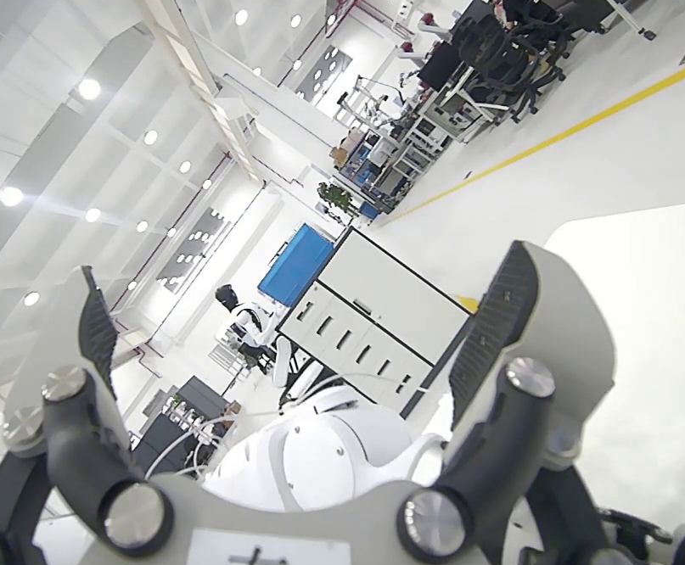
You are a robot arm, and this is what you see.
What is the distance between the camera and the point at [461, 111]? 222.3 inches.
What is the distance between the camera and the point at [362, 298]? 96.9 inches.
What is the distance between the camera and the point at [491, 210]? 137.1 inches.
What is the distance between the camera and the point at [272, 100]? 220.6 inches.
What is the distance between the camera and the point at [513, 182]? 136.1 inches.
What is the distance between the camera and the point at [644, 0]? 125.5 inches.
